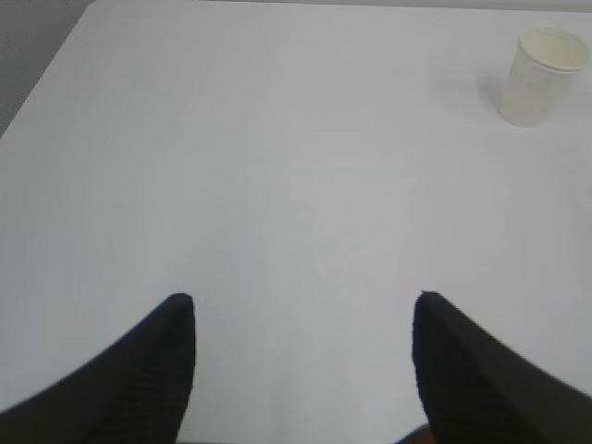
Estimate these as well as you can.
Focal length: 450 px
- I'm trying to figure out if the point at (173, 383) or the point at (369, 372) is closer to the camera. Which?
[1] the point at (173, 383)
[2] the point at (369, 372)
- [1] the point at (173, 383)
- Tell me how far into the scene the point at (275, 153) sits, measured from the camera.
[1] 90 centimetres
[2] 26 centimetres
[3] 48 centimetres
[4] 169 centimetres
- [3] 48 centimetres
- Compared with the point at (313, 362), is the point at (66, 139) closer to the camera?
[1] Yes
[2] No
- [2] No
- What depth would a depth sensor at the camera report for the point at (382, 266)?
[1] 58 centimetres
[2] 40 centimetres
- [2] 40 centimetres
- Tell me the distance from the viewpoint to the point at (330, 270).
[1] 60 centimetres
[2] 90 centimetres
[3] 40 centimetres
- [3] 40 centimetres
